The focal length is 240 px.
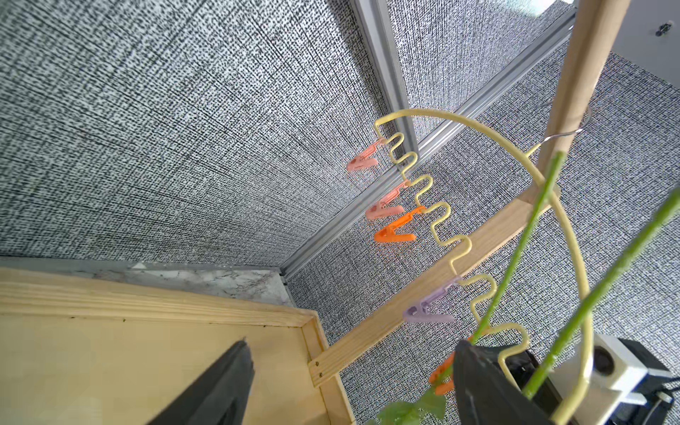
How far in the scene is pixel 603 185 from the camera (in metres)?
0.490

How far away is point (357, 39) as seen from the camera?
32.3 cm

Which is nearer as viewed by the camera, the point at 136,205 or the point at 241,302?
the point at 136,205

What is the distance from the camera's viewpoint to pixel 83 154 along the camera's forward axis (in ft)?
0.803

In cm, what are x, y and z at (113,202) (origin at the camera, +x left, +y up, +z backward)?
(29.0, 1.7, -29.3)

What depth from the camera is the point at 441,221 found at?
1.939 feet

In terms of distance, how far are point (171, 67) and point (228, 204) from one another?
0.689 feet

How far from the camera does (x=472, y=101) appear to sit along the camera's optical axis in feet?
1.983

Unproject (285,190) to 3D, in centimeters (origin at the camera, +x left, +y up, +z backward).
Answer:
(12.1, 4.7, -46.3)

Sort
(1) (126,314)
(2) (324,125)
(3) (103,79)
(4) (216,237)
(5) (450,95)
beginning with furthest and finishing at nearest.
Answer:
(5) (450,95), (4) (216,237), (2) (324,125), (1) (126,314), (3) (103,79)

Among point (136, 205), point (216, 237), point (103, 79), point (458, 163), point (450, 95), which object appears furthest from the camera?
point (458, 163)

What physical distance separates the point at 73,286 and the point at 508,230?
582 mm

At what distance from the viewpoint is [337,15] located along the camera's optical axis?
28.7 cm

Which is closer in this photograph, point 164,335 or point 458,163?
point 164,335

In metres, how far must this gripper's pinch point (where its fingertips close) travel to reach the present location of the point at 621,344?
0.243

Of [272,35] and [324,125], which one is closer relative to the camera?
[272,35]

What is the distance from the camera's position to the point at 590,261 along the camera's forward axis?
471mm

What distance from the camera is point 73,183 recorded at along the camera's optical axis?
25.7 cm

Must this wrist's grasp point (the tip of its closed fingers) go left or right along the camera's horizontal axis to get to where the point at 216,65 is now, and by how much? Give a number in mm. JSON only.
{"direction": "left", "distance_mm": 142}

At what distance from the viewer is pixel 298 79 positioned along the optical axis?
317mm

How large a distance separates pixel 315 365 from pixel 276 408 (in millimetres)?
117

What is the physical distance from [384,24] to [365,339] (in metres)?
0.473

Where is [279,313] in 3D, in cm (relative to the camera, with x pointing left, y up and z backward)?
(13.3, -17.7, -46.2)

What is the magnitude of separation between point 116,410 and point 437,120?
706 millimetres

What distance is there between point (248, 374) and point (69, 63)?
28.6cm

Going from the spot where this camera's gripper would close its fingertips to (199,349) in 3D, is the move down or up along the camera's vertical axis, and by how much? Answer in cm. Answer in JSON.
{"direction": "down", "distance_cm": 12.9}

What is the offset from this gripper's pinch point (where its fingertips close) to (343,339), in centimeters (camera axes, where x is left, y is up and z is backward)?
(0.8, -18.1, -38.3)
